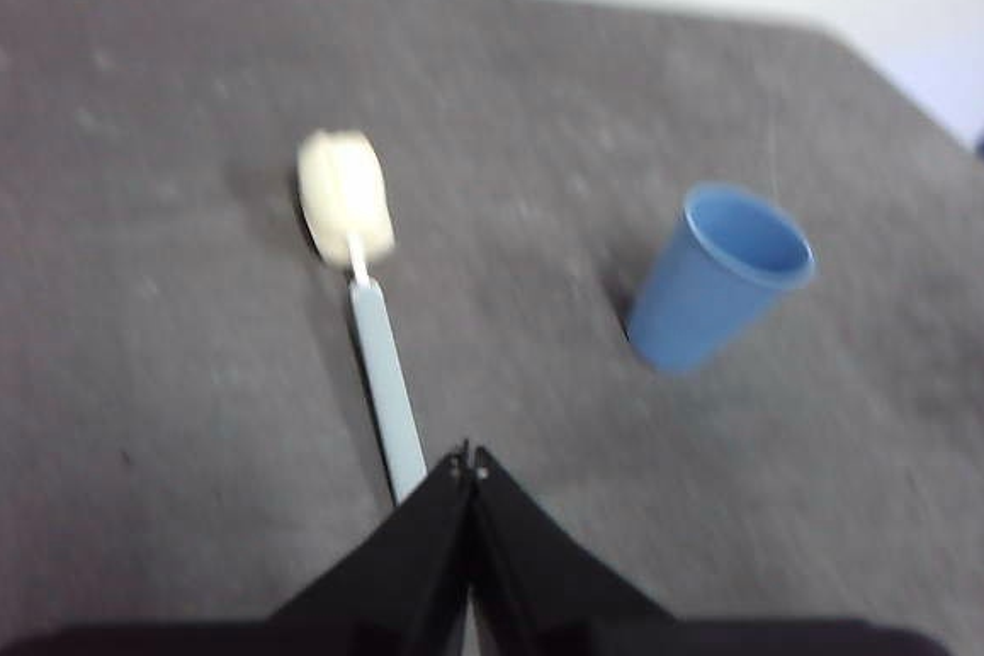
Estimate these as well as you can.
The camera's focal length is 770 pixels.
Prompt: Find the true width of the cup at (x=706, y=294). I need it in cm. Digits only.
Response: 7.1

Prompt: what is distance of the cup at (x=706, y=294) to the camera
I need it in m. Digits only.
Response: 0.453

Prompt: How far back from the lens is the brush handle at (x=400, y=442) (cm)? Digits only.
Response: 40.3

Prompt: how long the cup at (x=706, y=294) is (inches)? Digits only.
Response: 4.8

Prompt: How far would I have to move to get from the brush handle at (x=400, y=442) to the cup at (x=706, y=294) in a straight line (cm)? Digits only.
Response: 19.8

